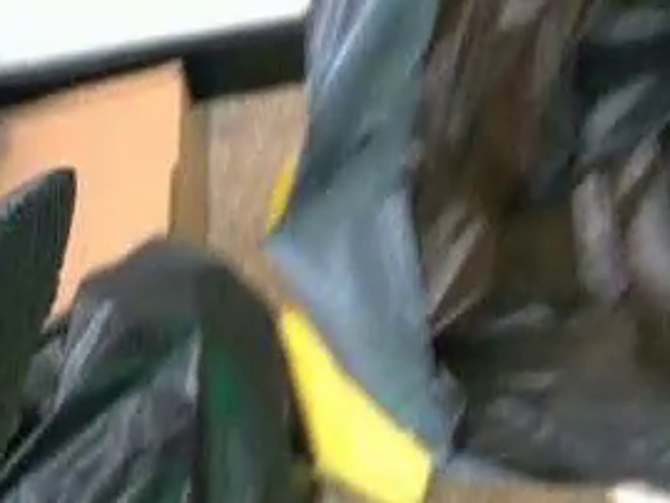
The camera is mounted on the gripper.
### Please tell me the depth of the spot at (145, 155) as seen from the camera. Report lengths in cm. Reply in plain English.
From where the picture was taken, the spot at (145, 155) is about 54.4 centimeters away.

### Estimate the distance between the camera and the spot at (198, 347). Report lengths in cm. Reply in plain English.
From where the picture was taken, the spot at (198, 347) is about 38.9 centimeters away.

### Between the spot at (222, 287) and the spot at (165, 417), how far is it? Report lengths in cm. Reply in plain English.
The distance separating the spot at (165, 417) and the spot at (222, 287) is roughly 5.8 centimeters.

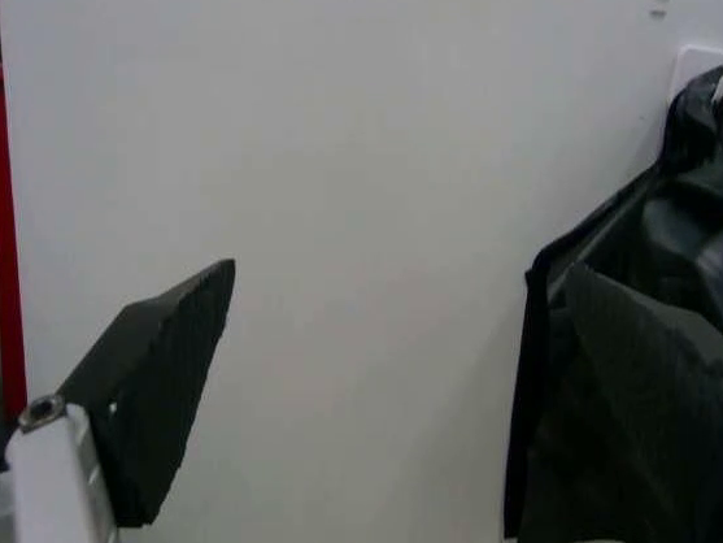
### Please tell me the depth of the spot at (64, 357) as seen from the camera. Report lengths in cm. Reply in plain English.
From where the picture was taken, the spot at (64, 357) is about 51.7 centimeters away.

### Estimate the distance between the camera and the spot at (477, 38). Report lengths in cm. Reply in plain English.
From where the picture was taken, the spot at (477, 38) is about 44.3 centimeters away.

### Between the spot at (609, 94) and the spot at (477, 38), how far is it? Report lengths in cm. Reply in plain English.
The distance separating the spot at (477, 38) and the spot at (609, 94) is roughly 14.8 centimeters.

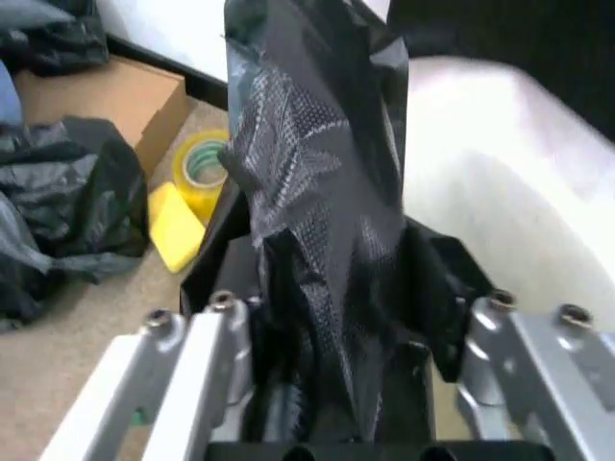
### Please tell me the depth of the spot at (80, 31) as seen from the camera. Report lengths in cm. Reply in plain English.
From where the picture was taken, the spot at (80, 31) is about 55.0 centimeters away.

### Estimate the distance between the camera and the spot at (32, 378). Report lengths in cm. Reply in plain English.
From where the picture was taken, the spot at (32, 378) is about 40.8 centimeters away.

### Between the spot at (483, 353) and the spot at (32, 378), how far is it? Report lengths in cm. Reply in plain English.
The distance separating the spot at (32, 378) and the spot at (483, 353) is roughly 53.2 centimeters.

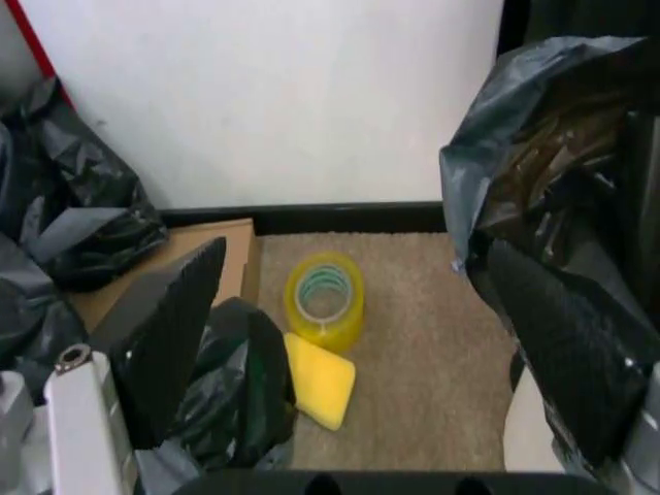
### Please tell me the depth of the yellow sponge block at (319, 381) as seen from the camera. Report lengths in cm. Reply in plain English.
From where the picture was taken, the yellow sponge block at (319, 381) is about 44.7 centimeters away.

### Estimate the distance between the camera and the spot at (150, 89). Report lengths in cm. Reply in plain English.
From where the picture was taken, the spot at (150, 89) is about 47.9 centimeters away.

### Between the yellow sponge block at (319, 381) and the spot at (336, 202), how far is it? Report lengths in cm. Reply in plain English.
The distance separating the spot at (336, 202) and the yellow sponge block at (319, 381) is roughly 22.9 centimeters.

